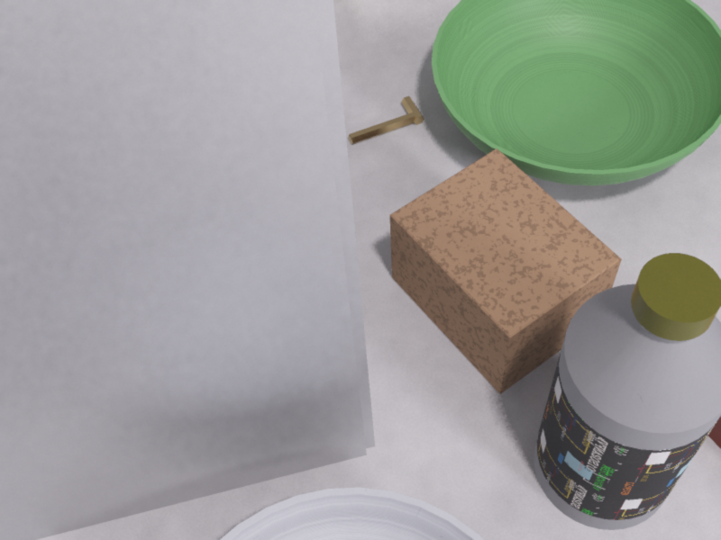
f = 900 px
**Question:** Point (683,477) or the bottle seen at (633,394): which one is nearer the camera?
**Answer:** bottle seen at (633,394)

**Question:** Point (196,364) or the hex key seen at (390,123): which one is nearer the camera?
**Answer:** point (196,364)

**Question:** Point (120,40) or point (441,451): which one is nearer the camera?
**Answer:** point (120,40)

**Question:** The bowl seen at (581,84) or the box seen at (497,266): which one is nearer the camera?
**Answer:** box

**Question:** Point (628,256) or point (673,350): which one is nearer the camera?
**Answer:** point (673,350)

